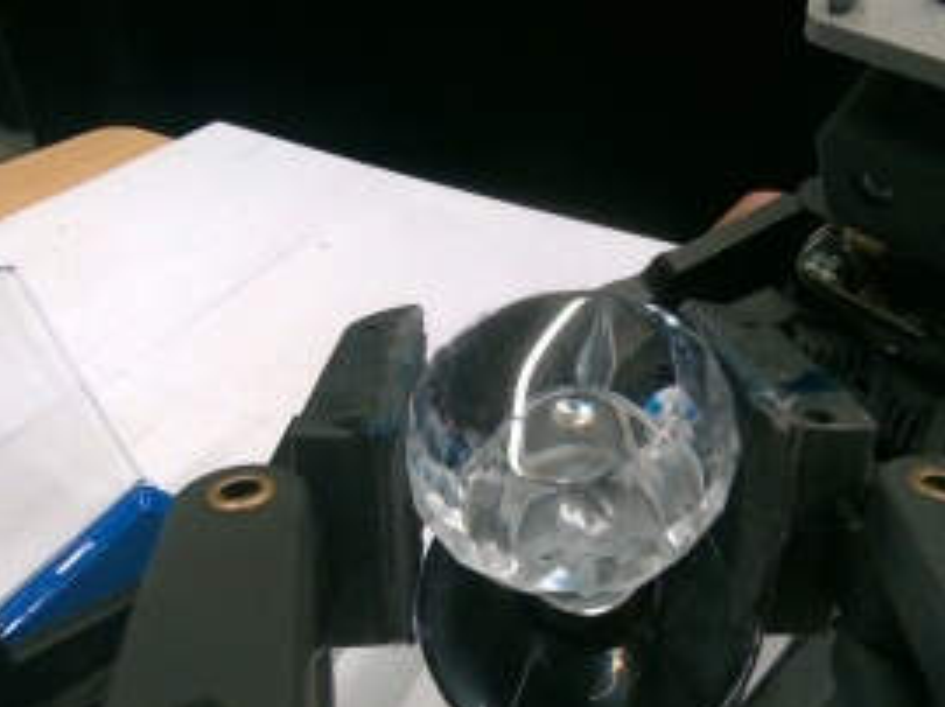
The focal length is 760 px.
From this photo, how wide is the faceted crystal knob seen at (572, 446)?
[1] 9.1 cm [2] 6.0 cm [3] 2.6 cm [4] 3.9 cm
[4] 3.9 cm
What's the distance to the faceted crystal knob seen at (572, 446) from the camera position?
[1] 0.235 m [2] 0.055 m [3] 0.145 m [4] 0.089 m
[4] 0.089 m
